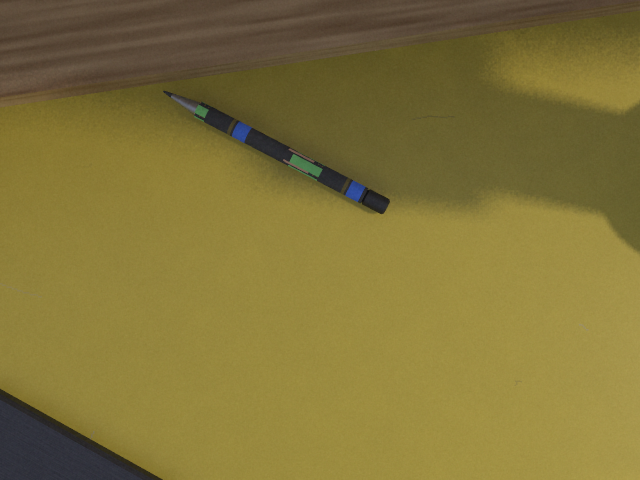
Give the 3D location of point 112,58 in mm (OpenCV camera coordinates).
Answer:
(-102, -89, 421)

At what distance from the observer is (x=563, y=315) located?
0.43 meters

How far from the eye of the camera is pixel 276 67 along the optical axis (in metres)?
0.44

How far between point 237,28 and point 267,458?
0.21m

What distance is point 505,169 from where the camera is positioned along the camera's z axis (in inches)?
17.17

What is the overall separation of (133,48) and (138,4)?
0.02 m

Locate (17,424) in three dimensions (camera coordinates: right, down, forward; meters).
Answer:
(-0.146, 0.089, 0.414)

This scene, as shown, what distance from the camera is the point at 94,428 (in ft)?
1.40

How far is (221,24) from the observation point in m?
0.42

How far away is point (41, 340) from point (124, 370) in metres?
0.04

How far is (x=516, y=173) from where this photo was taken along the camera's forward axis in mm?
436

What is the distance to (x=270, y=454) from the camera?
426 millimetres

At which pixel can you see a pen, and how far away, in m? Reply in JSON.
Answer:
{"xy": [283, 153], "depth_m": 0.427}

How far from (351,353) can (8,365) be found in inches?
6.73

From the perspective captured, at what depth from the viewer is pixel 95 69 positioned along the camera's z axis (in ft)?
1.38
